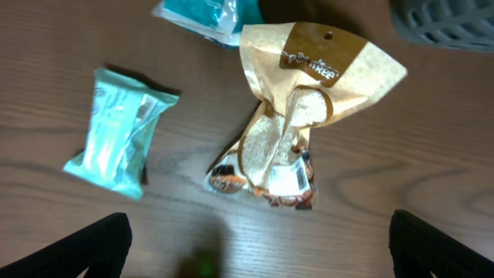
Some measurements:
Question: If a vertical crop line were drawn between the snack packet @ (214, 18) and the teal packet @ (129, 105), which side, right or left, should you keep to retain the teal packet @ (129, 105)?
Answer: left

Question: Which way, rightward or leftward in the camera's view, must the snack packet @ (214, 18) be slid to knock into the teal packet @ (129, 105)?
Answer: leftward

